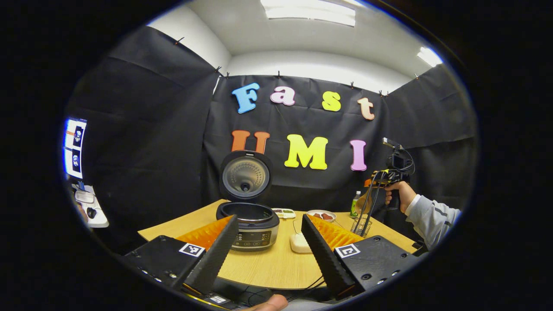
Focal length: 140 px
### Can you tell how far the white dish at (x=298, y=243) is from the camera, in m? Round it. Reply in plain English.
The camera is 0.39 meters from the white dish at (x=298, y=243).

### Pick the farther one: the rice cooker at (x=248, y=225) or the small sectioned tray at (x=283, y=213). Reply in plain English.
The small sectioned tray, it's more distant.

### what is distance between the small sectioned tray at (x=283, y=213) and the white dish at (x=298, y=243)
I need it in m. Round it. Reply in plain English.
Roughly 0.41 meters.

### Less than 2 meters between the lens and the spot at (x=241, y=114)?
Yes

### Would the spot at (x=288, y=68) be farther from the viewpoint than the spot at (x=322, y=136)?
Yes

### The spot at (x=289, y=179) is how far from the camera, in m? Round it. Reply in plain English.
The camera is 1.01 meters from the spot at (x=289, y=179).

### In this picture, how far from the camera is the spot at (x=189, y=88), in m? Round it. Reply in plain English.
That's 0.79 meters.

### The spot at (x=287, y=185) is how far from the camera, in m? Round it. Reply in plain English.
Roughly 1.00 meters.

